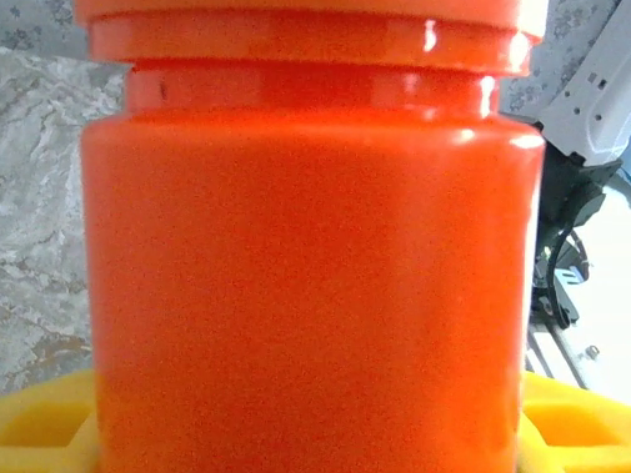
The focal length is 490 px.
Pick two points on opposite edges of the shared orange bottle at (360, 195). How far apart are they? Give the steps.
Physical size ≈ 4.9 cm
Opposite edges: (85, 195), (535, 195)
Apparent size = 535 - 85 = 450 px
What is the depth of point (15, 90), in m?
0.524
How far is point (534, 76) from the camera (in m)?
0.771
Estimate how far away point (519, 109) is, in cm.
81.0
